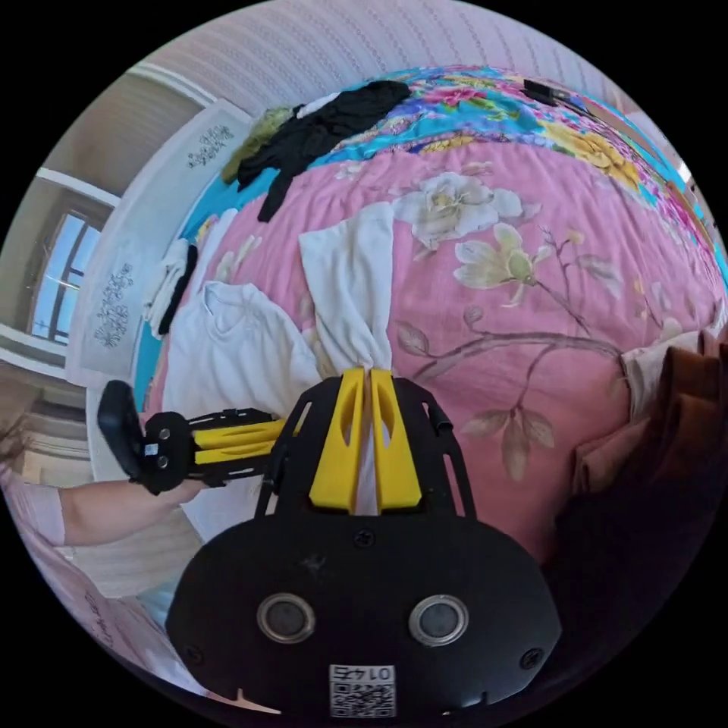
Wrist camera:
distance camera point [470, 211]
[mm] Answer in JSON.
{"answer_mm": 138}
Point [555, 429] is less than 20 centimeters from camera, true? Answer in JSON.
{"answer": true}
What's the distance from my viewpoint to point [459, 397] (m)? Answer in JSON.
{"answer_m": 0.136}
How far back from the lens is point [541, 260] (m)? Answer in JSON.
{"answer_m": 0.112}
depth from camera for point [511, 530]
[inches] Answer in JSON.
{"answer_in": 4.1}
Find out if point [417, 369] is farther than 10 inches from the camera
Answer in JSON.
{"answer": false}
